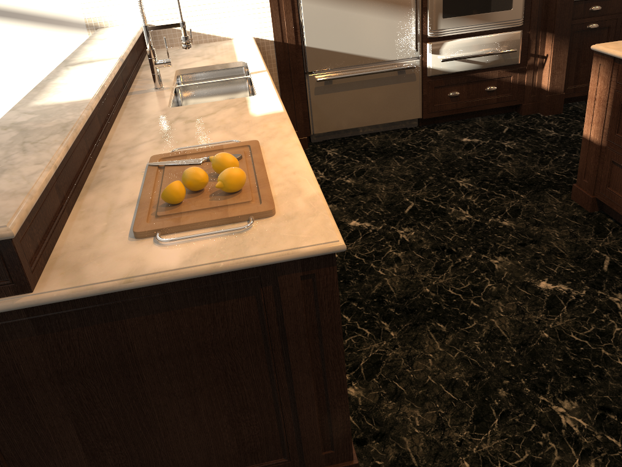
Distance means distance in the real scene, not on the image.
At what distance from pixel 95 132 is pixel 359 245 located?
59.2 inches

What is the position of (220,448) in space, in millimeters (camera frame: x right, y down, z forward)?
(-268, 633, 1669)

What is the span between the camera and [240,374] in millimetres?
1540

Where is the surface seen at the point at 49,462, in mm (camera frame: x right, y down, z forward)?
(-727, 634, 1576)

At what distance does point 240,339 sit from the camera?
4.85 feet

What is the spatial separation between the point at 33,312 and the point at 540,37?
13.5ft

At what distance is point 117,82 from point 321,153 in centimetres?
187

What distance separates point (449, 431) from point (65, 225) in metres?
1.43

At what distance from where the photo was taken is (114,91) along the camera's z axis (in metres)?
2.47

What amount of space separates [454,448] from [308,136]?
2.90m

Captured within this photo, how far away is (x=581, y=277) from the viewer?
257 centimetres

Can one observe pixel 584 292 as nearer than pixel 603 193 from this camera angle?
Yes

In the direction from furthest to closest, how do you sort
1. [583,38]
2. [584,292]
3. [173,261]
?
[583,38] > [584,292] > [173,261]

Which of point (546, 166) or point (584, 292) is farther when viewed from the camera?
point (546, 166)

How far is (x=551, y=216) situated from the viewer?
3.05 metres

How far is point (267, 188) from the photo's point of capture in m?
1.58

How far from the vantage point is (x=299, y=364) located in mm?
1531

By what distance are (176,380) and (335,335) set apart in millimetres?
448

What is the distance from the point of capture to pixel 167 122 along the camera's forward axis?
7.43 ft

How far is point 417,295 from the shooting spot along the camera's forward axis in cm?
258

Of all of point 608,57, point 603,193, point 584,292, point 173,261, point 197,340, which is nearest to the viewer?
point 173,261

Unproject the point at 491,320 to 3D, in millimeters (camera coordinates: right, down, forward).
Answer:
(779, 371, 2388)

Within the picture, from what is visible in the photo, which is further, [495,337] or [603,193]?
[603,193]
